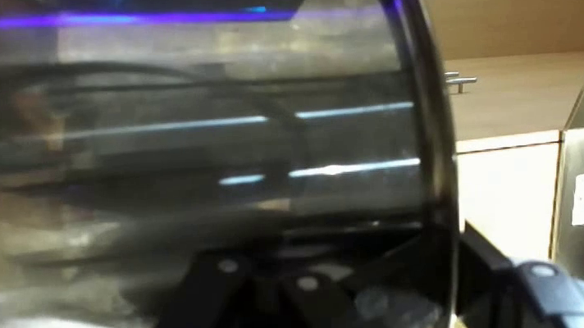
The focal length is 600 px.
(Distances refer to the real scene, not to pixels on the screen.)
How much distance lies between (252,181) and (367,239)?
3.0 cm

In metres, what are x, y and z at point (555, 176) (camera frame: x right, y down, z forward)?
(0.451, 0.022, 1.001)

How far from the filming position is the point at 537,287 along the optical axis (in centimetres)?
11.7

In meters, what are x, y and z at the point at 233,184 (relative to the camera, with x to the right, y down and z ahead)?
(-0.013, 0.005, 0.134)

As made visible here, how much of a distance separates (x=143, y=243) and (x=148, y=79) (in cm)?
3.6

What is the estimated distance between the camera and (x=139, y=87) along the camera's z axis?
13.4 cm

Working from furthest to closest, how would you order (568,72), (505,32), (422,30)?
(505,32), (568,72), (422,30)

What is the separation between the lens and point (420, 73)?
0.143 m

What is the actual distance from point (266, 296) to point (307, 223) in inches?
0.86

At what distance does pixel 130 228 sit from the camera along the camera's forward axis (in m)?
0.132

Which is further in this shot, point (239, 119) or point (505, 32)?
point (505, 32)

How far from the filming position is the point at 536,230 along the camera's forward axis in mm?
1021

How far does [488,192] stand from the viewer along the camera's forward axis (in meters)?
0.986

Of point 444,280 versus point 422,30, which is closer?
point 444,280

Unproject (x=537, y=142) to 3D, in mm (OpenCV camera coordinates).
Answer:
(410, -36, 981)

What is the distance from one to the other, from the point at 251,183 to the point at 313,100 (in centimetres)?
2.4

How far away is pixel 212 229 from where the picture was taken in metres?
0.134

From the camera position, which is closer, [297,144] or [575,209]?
[297,144]

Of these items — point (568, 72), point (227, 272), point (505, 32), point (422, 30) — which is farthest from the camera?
point (505, 32)

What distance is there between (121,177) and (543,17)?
73.51 inches

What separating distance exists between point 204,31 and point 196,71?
0.033 feet

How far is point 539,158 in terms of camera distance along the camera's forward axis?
989 millimetres

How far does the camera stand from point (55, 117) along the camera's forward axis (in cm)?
13.0
